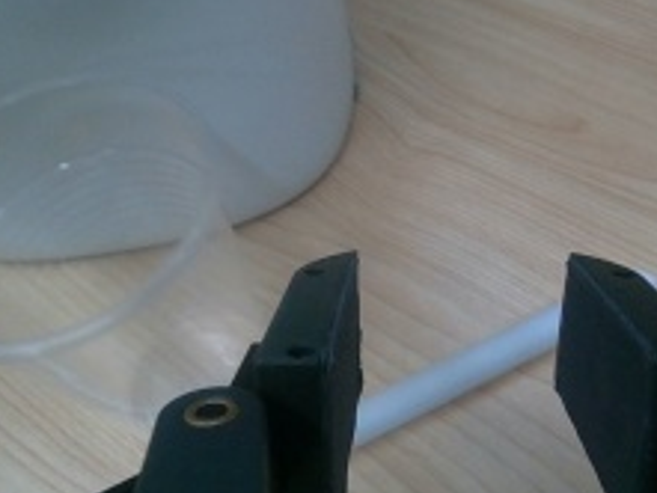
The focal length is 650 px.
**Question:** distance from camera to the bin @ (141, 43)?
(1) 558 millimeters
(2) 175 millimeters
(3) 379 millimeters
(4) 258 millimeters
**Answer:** 2

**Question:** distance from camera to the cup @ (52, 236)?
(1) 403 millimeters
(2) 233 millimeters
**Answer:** 2

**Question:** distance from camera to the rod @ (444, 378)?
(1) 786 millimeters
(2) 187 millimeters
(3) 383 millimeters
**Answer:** 2

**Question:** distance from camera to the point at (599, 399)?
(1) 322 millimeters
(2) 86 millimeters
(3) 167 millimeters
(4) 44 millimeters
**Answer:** 2

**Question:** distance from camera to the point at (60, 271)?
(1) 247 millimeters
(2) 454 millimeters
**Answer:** 1

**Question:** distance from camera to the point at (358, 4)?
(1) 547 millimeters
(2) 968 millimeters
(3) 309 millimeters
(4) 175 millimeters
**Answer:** 3

